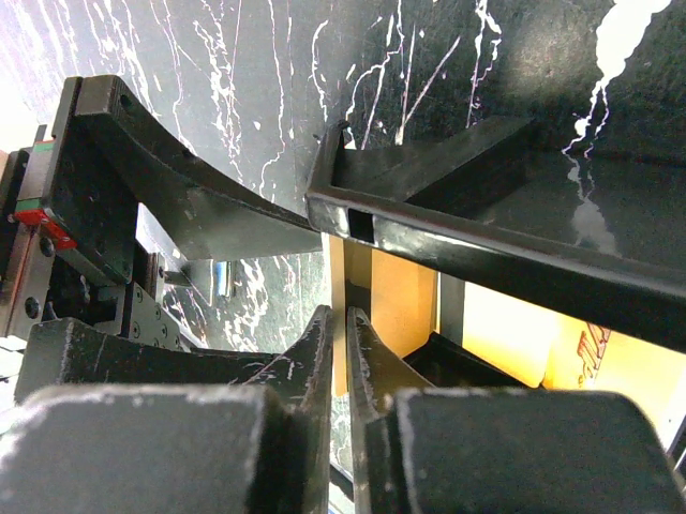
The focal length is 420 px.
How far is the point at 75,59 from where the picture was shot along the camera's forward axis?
1.136 feet

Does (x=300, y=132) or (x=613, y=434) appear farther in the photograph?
(x=300, y=132)

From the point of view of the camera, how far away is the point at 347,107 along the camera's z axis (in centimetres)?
17.7

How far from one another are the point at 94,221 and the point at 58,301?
1.14 inches

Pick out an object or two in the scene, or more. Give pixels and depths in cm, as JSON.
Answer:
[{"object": "card", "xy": [402, 311], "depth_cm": 16.1}]

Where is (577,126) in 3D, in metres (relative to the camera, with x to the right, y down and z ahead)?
(0.068, -0.040, 0.122)

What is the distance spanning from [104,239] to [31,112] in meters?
0.506

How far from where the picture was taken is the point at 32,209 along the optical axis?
0.118m

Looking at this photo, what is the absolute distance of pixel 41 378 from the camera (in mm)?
95

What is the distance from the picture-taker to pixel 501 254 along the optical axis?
0.214ft

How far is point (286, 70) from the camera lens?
0.190 m

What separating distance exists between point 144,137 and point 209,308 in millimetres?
275

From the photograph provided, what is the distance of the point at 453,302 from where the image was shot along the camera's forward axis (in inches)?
6.68

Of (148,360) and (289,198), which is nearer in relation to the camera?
(148,360)

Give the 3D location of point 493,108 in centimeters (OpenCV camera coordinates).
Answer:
(4.8, -5.0, 13.6)

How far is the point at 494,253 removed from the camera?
0.066 metres

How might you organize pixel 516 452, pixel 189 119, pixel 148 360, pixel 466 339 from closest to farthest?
pixel 516 452 → pixel 148 360 → pixel 466 339 → pixel 189 119

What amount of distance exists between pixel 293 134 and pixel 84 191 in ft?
0.330
